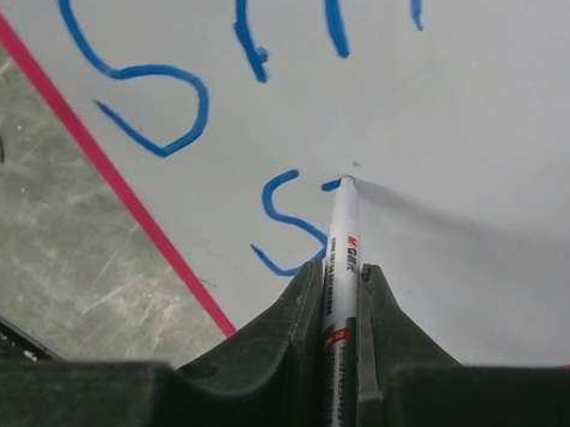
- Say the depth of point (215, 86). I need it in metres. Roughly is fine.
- 0.17 m
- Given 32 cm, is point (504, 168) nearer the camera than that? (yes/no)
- yes
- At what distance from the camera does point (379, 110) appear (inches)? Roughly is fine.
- 7 in
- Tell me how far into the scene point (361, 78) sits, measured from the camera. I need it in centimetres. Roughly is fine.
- 16 cm
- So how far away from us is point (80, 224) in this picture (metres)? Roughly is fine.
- 0.37 m
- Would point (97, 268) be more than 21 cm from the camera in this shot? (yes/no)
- yes
